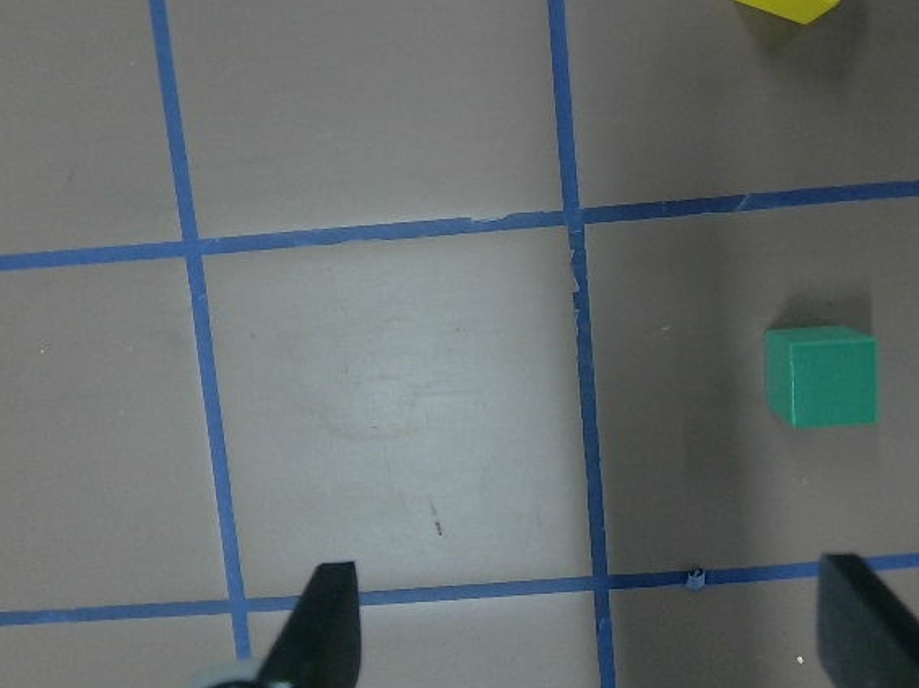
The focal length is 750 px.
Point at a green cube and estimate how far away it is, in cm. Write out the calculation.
Pixel: (820, 367)
Edges: (766, 378), (875, 375)
Apparent size = sqrt((875 - 766)**2 + (378 - 375)**2) = 109 px
Actual size ~ 6.2 cm
Depth = focal length * actual size / apparent size = 750 * 6.2 / 109 = 42.7 cm
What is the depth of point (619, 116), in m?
0.453
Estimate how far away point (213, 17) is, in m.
0.451
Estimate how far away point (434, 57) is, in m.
0.451
